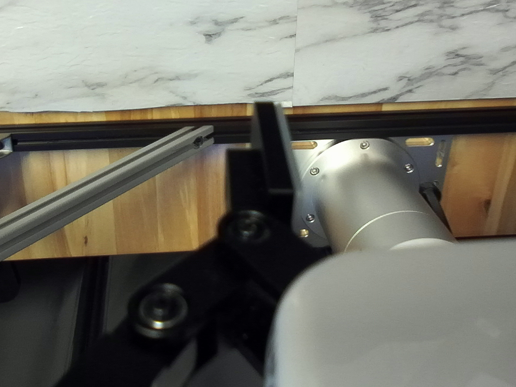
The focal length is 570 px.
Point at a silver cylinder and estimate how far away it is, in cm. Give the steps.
Position in the image: (376, 214)
Endpoints: (325, 231), (414, 182)
Span in pixels = √((414 − 325)² + (231 − 182)²) = 102 px
Actual span ≈ 9.1 cm
Distance from the camera = focal length × actual span / span in pixels = 570 × 9.1 / 102 = 50.9 cm
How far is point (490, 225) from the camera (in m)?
0.627
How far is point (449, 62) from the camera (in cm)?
54.5
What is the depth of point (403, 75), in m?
0.547
